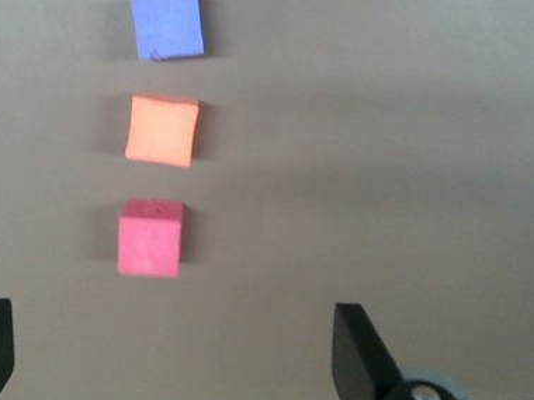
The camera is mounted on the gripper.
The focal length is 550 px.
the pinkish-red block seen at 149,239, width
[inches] It's about 2.5 inches across.
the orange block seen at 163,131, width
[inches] It's about 2.6 inches across.
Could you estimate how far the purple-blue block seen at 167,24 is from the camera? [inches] Roughly 20.0 inches from the viewpoint.
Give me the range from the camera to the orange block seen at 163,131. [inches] It's 21.3 inches away.
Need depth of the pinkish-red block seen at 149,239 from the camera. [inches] Depth: 21.3 inches.
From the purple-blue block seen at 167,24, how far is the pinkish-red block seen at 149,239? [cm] Close to 21.1 centimeters.
